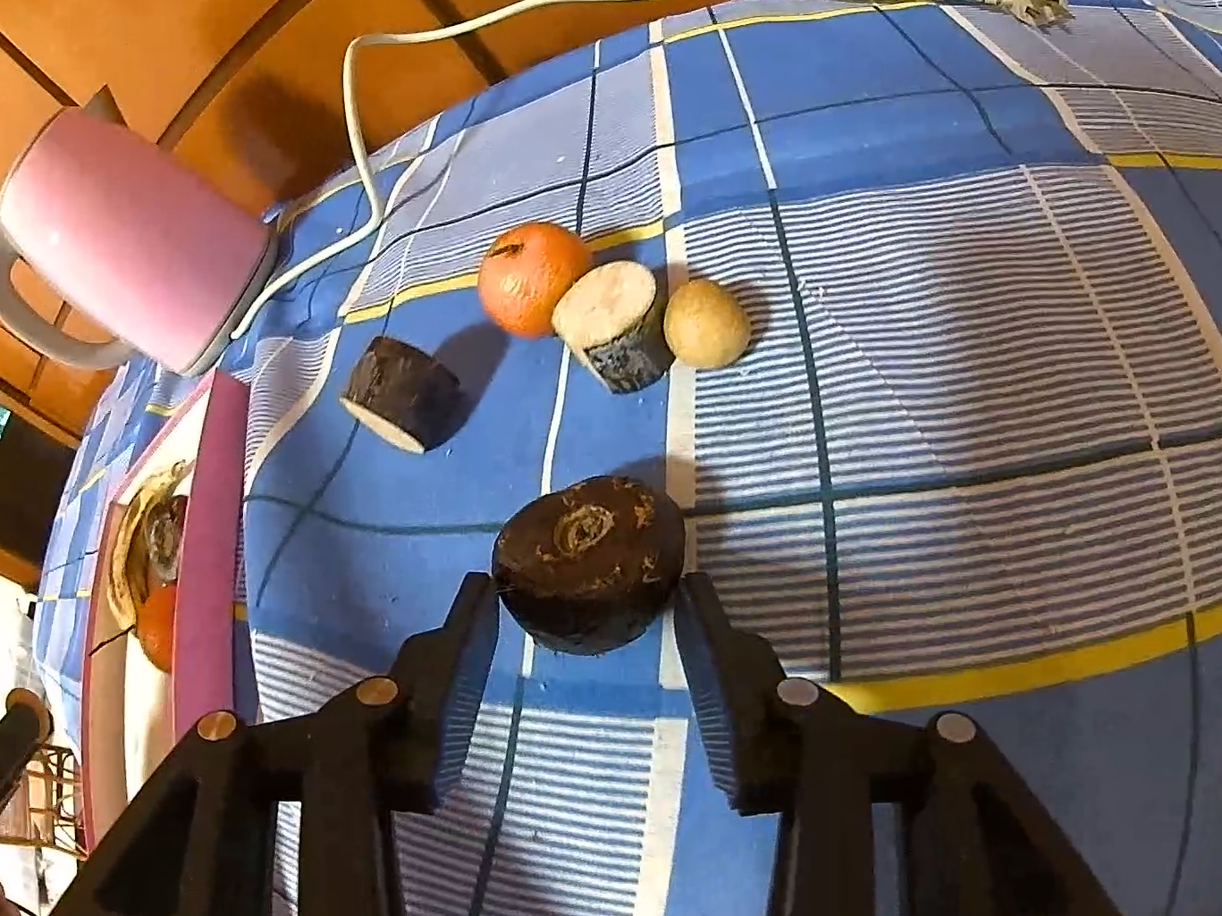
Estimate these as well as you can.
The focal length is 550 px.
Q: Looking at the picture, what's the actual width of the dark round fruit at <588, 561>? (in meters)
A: 0.042
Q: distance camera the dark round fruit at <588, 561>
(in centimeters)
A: 11.0
